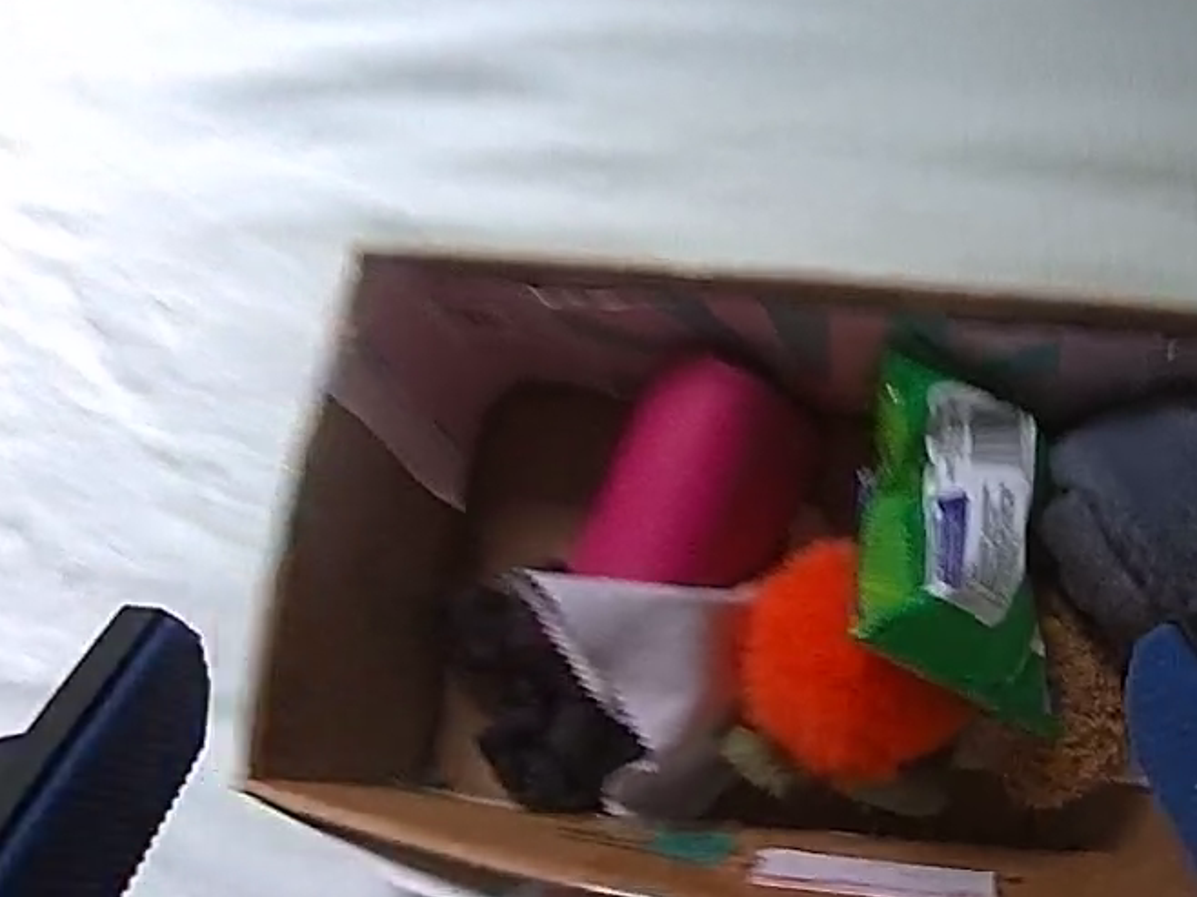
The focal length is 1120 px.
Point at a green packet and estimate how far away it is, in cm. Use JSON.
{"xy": [957, 534], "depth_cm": 27.4}
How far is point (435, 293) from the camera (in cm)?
35.6
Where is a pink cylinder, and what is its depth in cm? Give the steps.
Pixel: (684, 479)
Opposite edges: (664, 582), (753, 373)
Apparent size = √((753 - 664)² + (582 - 373)²) = 227 px
Actual size ≈ 6.6 cm
Depth = focal length · actual size / apparent size = 1120 · 6.6 / 227 = 32.6 cm
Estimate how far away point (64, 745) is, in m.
0.09
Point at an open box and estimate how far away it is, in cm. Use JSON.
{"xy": [839, 870], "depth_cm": 27.5}
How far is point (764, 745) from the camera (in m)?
0.31
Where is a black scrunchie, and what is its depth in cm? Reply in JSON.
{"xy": [539, 688], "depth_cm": 34.8}
